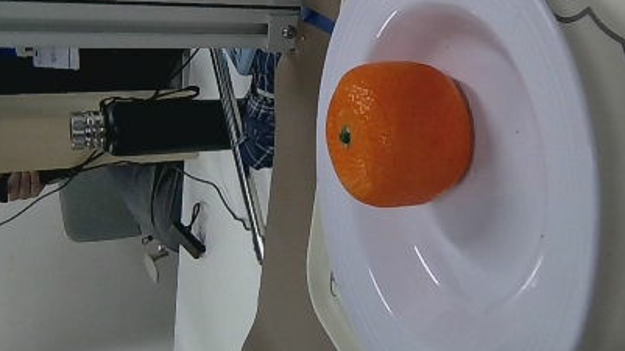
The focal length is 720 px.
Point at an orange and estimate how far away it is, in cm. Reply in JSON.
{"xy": [399, 127], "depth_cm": 31.9}
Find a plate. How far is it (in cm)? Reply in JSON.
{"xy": [465, 287], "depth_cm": 35.7}
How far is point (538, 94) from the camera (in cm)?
26.7
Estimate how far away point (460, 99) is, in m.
0.340
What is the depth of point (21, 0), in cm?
44.6
